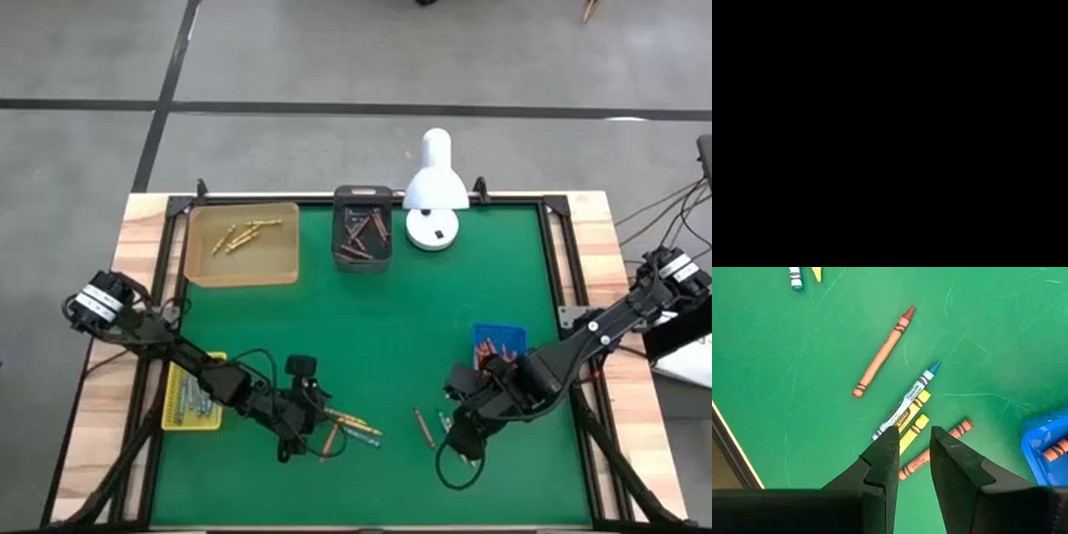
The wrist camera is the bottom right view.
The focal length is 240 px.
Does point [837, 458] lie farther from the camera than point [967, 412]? yes
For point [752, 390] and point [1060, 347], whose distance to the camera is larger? point [752, 390]
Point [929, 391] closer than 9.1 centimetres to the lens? no
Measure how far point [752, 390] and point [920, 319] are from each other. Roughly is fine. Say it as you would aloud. eighteen centimetres
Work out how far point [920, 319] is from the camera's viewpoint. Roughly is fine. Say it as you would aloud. twenty centimetres
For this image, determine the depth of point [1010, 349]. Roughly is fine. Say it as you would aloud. nineteen centimetres
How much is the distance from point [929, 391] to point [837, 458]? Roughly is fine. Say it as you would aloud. eleven centimetres
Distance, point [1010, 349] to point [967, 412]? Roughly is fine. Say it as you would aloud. six centimetres
